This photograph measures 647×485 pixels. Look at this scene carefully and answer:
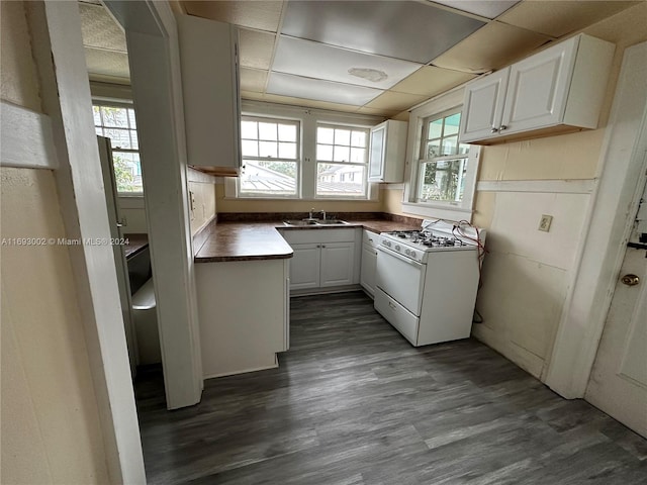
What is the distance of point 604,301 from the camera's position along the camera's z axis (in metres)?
1.66

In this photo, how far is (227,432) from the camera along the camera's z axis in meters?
1.45

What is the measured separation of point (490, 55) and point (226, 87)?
1.97m

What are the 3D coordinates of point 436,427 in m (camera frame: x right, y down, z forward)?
(0.65, 1.07, 1.52)

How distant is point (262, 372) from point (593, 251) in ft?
7.68

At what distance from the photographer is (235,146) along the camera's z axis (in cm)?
160

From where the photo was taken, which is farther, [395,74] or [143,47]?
[395,74]

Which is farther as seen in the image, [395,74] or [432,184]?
[432,184]

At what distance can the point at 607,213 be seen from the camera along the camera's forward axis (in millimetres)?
1577

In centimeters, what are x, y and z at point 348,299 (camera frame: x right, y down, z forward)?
(31, 71, 328)

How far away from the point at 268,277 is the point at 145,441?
108 cm

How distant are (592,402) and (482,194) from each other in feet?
5.48

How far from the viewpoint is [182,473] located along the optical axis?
1.25m

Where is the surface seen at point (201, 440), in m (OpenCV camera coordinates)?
(-0.65, 1.06, 1.41)

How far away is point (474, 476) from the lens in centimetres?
127

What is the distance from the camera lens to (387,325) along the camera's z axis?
266 cm

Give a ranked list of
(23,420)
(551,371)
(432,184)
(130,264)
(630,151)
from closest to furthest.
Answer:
(23,420)
(630,151)
(551,371)
(130,264)
(432,184)

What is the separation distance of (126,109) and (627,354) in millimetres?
4652

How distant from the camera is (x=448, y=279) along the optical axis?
7.38 feet

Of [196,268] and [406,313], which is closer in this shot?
[196,268]

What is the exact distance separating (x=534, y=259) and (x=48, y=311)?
2.59 meters

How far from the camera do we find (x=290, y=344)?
90.7 inches

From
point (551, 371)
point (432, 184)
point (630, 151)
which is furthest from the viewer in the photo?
point (432, 184)
